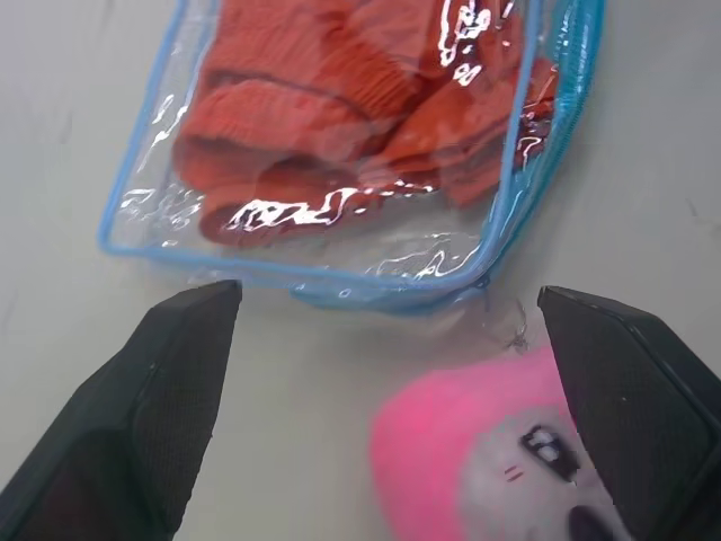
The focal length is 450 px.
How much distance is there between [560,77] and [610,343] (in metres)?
0.131

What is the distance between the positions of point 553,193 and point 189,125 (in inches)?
7.06

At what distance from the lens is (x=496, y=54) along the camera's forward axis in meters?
0.173

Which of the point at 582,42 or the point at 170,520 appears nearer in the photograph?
the point at 170,520

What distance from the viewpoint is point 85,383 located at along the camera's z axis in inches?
2.61

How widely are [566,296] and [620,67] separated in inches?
5.01

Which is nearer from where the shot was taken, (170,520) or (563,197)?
(170,520)

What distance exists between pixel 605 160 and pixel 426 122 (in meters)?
0.069

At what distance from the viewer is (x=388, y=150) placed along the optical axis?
7.15 inches

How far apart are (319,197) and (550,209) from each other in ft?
0.308

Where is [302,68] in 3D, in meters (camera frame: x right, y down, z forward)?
(-0.027, -0.096, 0.208)

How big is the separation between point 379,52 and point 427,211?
0.073 meters

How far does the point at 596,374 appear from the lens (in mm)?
79

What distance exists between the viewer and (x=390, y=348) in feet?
0.593

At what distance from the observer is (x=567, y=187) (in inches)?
6.55

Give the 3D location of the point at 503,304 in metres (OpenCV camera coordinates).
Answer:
(0.053, 0.012, 0.167)

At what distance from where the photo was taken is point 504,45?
0.570 feet

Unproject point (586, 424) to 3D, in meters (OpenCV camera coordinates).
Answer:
(0.041, 0.028, 0.081)

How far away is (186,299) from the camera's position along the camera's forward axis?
0.269 feet

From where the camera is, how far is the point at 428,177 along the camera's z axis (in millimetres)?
175

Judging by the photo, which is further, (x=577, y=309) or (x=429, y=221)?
(x=429, y=221)
